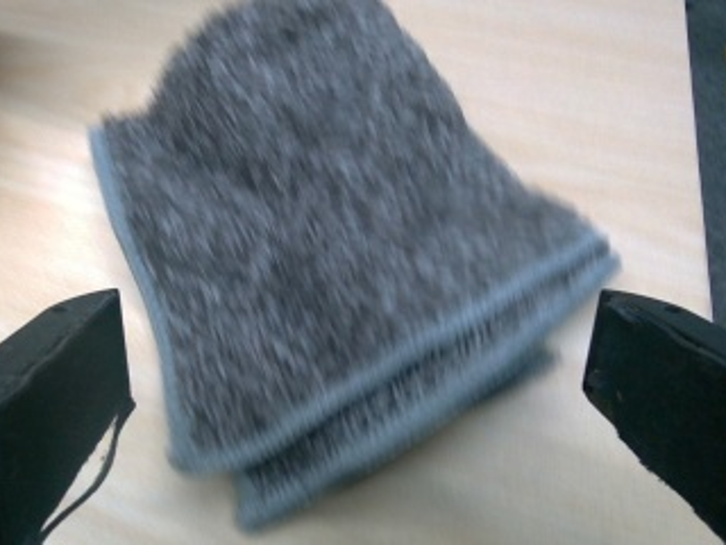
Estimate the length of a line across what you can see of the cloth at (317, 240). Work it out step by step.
Real span ~ 12.8 cm
Edge pixels: (164, 386), (457, 108)
Span in pixels = sqrt((457 - 164)**2 + (386 - 108)**2) = 404 px
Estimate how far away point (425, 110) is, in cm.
16.0
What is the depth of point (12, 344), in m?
0.07
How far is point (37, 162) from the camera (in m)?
0.19
